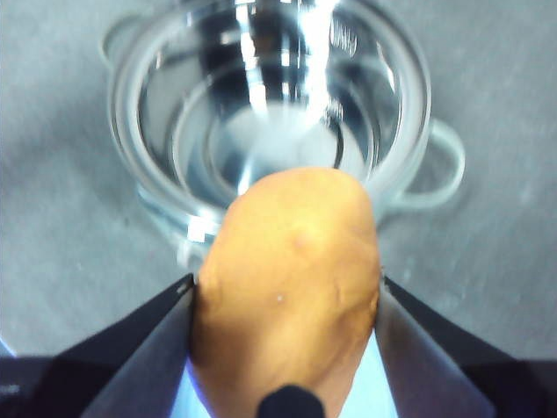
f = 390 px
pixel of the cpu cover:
No cpu cover in this image
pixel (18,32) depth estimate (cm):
48.1
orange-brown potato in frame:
Yes
